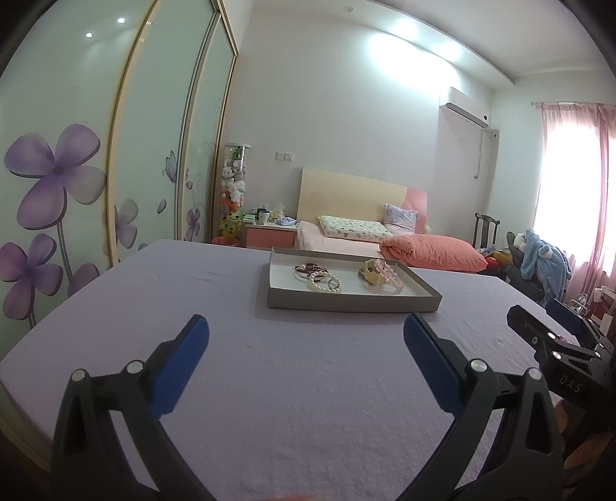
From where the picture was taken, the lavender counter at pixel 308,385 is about 22.3 centimetres away.
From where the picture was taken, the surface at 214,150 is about 205.1 centimetres away.
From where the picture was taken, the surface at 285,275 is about 48.8 centimetres away.
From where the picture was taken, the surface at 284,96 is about 206.4 centimetres away.
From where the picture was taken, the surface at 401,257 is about 155.1 centimetres away.
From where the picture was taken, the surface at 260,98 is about 204.0 centimetres away.
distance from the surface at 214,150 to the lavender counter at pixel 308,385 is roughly 234.1 centimetres
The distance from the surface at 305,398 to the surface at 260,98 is 256.4 centimetres.
